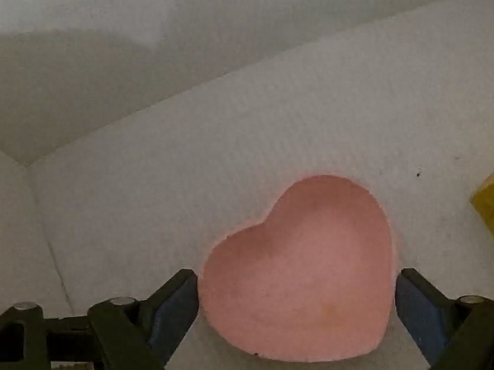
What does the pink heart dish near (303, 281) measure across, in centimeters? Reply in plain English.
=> The real-world width of the pink heart dish near (303, 281) is close to 6.7 centimeters.
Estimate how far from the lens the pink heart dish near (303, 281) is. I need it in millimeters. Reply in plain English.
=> From the viewpoint of this photo, the pink heart dish near (303, 281) is 155 millimeters away.
